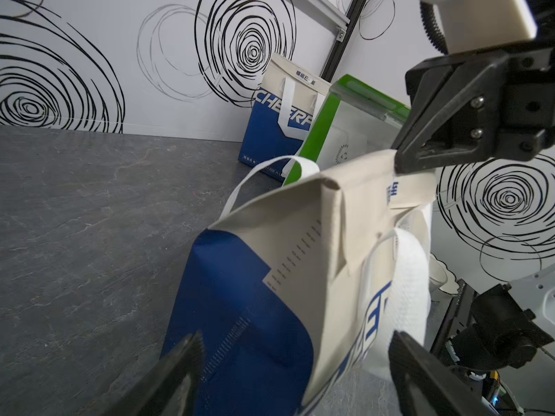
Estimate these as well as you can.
Q: For this image, determine the depth of point (488, 235).
A: 23.0 in.
Q: Find the distance between point (252, 48) and the camera.
A: I'd say 26.4 in.
Q: How much distance separates the camera from point (441, 375)?
A: Looks like 2.5 in.
